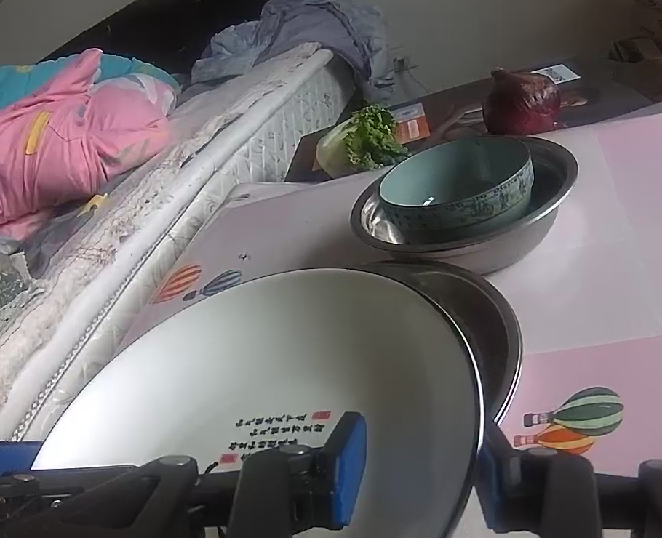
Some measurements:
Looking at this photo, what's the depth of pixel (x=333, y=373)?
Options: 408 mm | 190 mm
190 mm
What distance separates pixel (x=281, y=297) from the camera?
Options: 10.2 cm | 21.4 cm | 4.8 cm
21.4 cm
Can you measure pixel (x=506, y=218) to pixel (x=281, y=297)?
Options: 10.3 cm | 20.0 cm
20.0 cm
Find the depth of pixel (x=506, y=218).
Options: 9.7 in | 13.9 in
13.9 in
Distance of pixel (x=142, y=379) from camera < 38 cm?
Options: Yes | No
Yes
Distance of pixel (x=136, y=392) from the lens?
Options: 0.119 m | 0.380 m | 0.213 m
0.213 m
